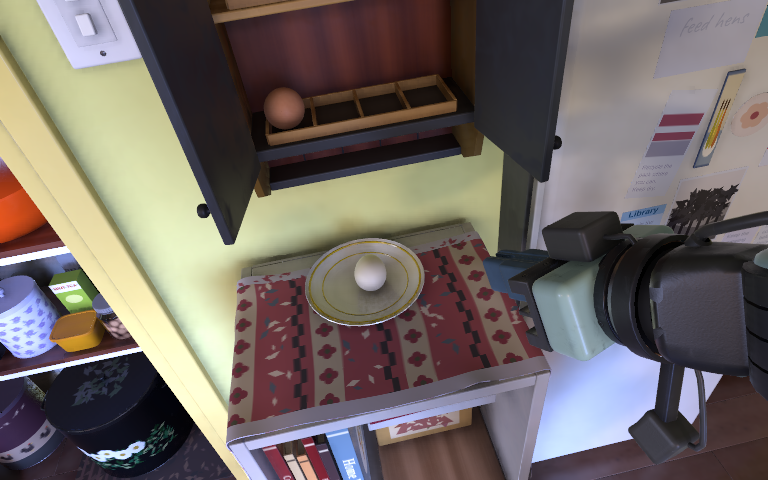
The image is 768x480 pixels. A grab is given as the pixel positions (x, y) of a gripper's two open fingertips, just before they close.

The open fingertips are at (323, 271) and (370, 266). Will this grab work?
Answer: No

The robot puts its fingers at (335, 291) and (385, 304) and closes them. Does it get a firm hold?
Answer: No

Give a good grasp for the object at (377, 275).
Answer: [[348, 284], [394, 275]]

